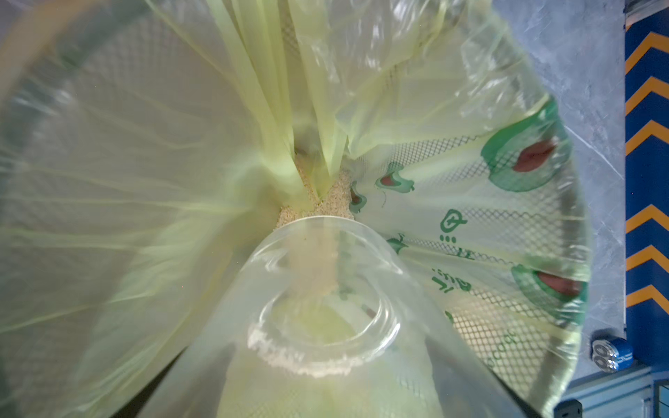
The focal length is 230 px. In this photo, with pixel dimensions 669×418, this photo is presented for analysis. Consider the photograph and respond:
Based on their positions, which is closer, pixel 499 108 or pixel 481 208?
pixel 499 108

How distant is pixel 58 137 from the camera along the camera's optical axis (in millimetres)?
68

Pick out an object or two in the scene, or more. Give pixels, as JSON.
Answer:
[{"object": "open jar", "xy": [325, 289]}]

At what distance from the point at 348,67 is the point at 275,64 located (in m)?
0.032

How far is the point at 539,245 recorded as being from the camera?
4.64 inches

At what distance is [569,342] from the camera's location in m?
0.110

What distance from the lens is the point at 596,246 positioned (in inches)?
18.45

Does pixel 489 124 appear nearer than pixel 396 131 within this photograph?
Yes

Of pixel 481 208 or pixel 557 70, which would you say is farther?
pixel 557 70

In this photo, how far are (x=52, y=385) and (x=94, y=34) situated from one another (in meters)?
0.105

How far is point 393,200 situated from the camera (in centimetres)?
23.3

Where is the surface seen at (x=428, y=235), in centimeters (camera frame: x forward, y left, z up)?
(19.0, -8.2, -2.3)

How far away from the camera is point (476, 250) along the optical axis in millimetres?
146

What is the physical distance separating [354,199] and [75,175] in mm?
268

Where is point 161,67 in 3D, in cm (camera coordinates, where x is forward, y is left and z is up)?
(7.9, 5.6, 4.3)

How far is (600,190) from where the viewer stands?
1.517ft

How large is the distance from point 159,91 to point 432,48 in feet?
0.346

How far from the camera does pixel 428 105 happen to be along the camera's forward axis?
120mm
